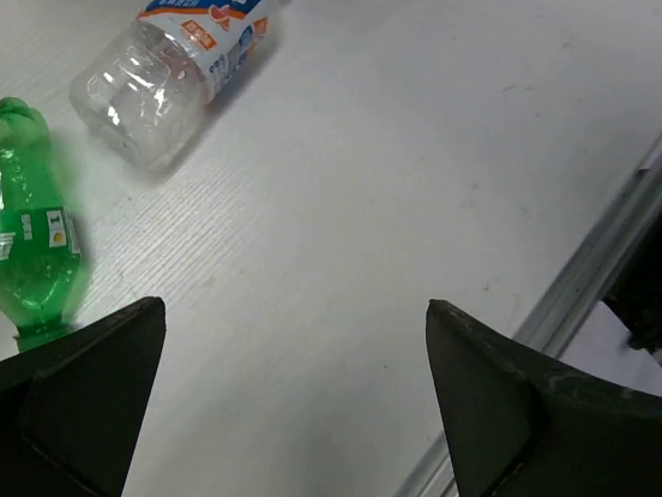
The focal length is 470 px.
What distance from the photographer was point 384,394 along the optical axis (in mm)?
356

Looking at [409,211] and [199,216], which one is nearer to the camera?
[199,216]

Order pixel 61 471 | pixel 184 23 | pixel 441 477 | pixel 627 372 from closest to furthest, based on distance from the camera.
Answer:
pixel 61 471, pixel 184 23, pixel 441 477, pixel 627 372

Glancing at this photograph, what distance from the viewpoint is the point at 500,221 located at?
1.338ft

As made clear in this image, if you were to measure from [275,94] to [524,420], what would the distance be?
340 millimetres

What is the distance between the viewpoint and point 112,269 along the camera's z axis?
12.62 inches

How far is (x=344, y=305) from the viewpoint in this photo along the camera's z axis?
360 millimetres

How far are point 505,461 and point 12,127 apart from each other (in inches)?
12.04

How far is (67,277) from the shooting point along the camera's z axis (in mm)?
293

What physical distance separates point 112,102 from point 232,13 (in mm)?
98

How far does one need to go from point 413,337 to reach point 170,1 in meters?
0.29

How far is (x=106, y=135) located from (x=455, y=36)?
30.9 cm

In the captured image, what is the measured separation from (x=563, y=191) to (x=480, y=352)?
38.1cm

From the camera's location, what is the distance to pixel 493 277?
15.62 inches

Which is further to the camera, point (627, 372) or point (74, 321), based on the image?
point (627, 372)

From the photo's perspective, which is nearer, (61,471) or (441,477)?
(61,471)

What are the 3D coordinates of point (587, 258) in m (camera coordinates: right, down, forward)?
(0.227, 0.009, 0.425)

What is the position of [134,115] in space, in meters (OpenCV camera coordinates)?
(-0.124, -0.084, 0.292)

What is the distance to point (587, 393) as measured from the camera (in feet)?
0.25

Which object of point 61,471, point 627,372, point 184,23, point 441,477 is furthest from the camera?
point 627,372

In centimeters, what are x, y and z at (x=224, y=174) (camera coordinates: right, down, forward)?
(-8.0, -5.6, 35.3)

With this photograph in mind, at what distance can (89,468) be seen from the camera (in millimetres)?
98

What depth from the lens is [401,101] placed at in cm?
40.2
